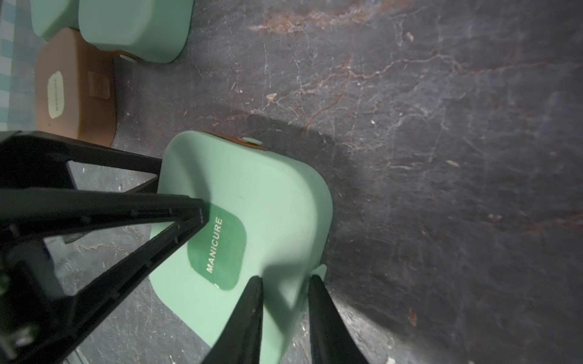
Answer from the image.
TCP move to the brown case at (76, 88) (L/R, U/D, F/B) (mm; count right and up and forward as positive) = [-192, +72, +134]
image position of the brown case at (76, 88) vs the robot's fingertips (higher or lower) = higher
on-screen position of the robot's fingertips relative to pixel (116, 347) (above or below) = above
